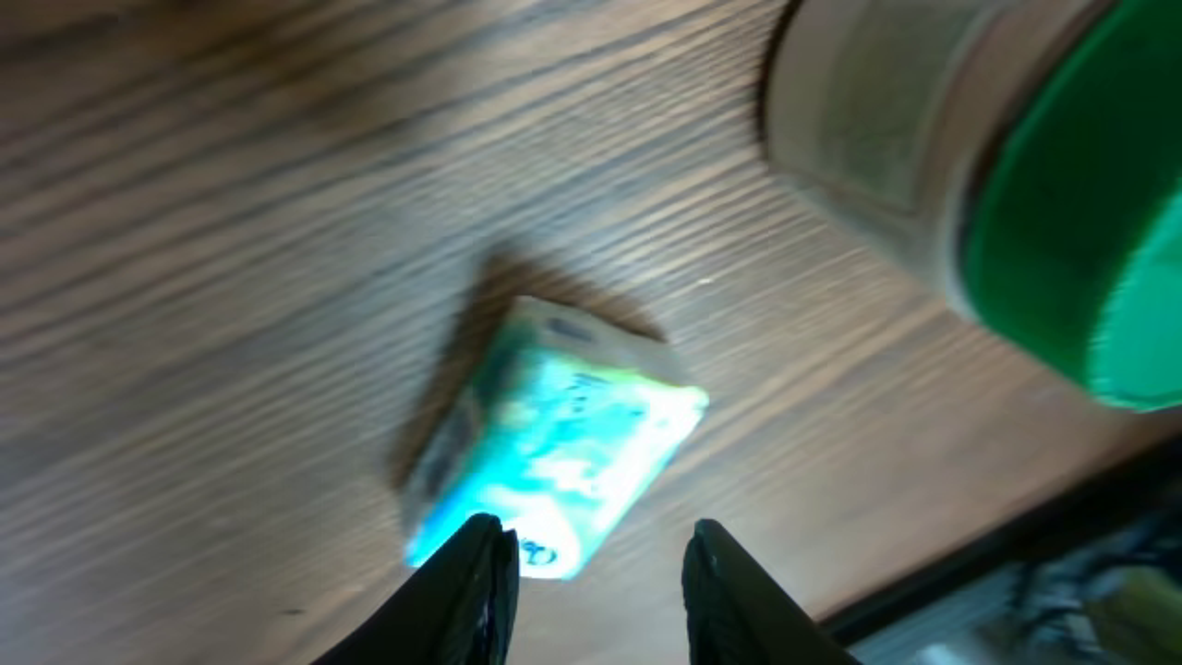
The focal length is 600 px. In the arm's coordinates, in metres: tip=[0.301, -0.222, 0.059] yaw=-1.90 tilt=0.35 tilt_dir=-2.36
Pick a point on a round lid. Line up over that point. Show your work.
Round lid: pixel (1073, 241)
Spot straight below the gripper: (516, 352)
Error right in the image ≈ 0.062 m
Error up in the image ≈ 0.050 m
Image right, in the arm's axes = (cos(yaw), sin(yaw)) = (cos(-1.90), sin(-1.90)) = (-0.323, -0.946)
Image up, in the arm's axes = (-sin(yaw), cos(yaw)) = (0.946, -0.323)
Move = error right * image right + error up * image up = 0.062 * (-0.323, -0.946) + 0.050 * (0.946, -0.323) = (0.027, -0.075) m
New position = tip + move = (0.301, -0.222) + (0.027, -0.075) = (0.328, -0.297) m
Length of the move = sqrt(0.027^2 + (-0.075)^2) = 0.080 m
Lined up to begin with (within 0.02 m)? 0.080 >= 0.02, so no
